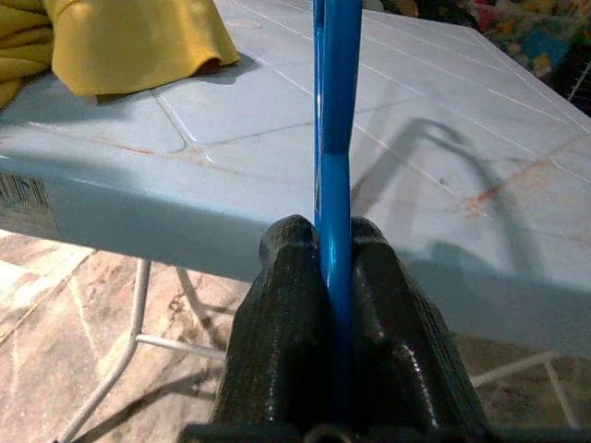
Does the spot at (496, 91) appear closer to the camera than the spot at (338, 123) in this picture? Answer yes or no. No.
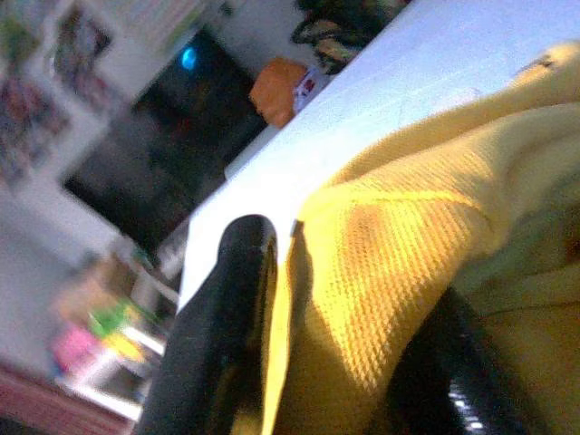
Does the spot at (329, 121) appear closer to the camera than the spot at (449, 55) in this picture? Answer yes or no. No.
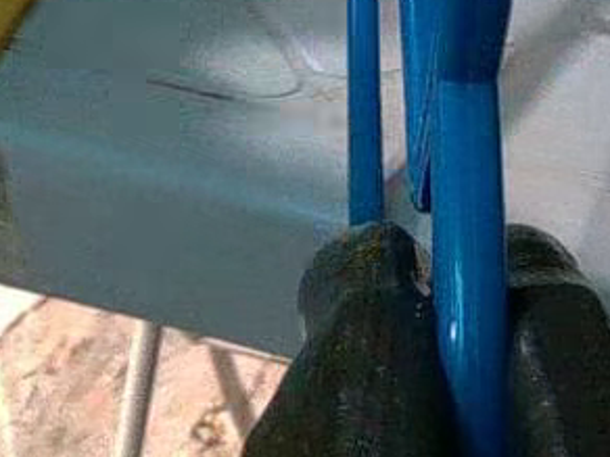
Does the spot at (57, 389) appear closer to the camera than the spot at (218, 124) in this picture? Answer yes or no. No.
